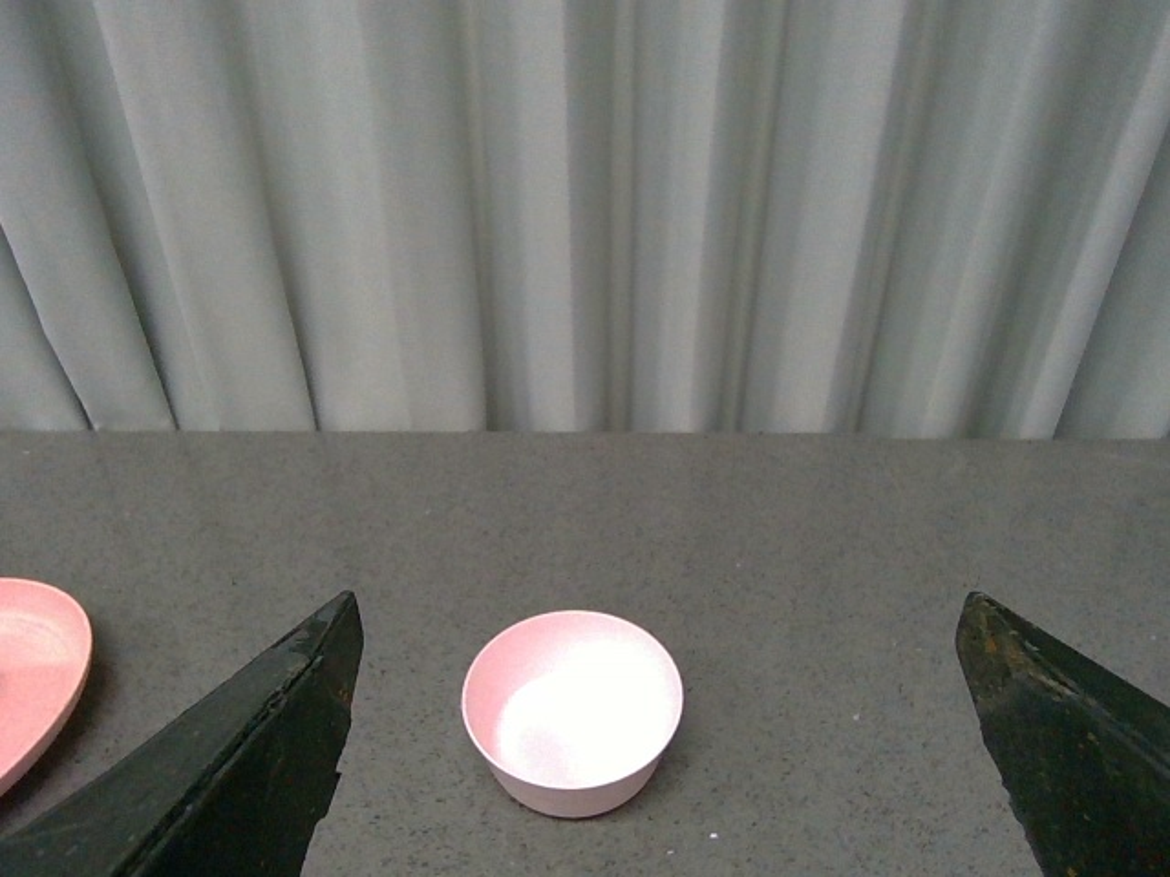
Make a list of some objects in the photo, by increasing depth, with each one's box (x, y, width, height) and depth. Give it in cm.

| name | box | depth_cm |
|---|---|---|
| pink bowl | [463, 610, 221, 209] | 43.7 |
| pink plate | [0, 577, 91, 218] | 48.6 |
| gray curtain | [0, 0, 1170, 438] | 63.4 |

